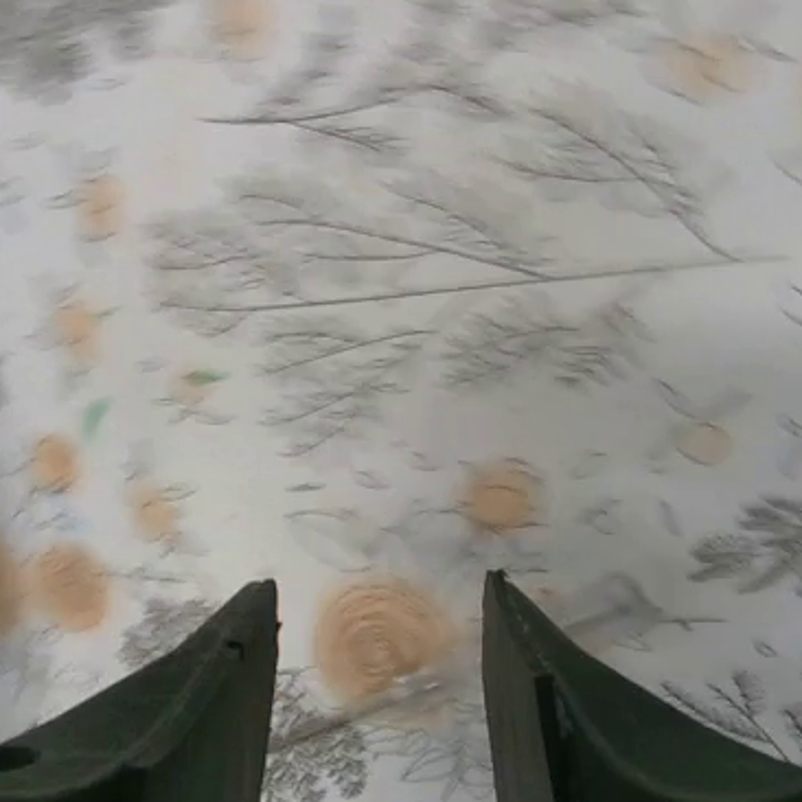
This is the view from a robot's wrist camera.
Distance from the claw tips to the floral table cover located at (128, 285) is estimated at 0.134 m.
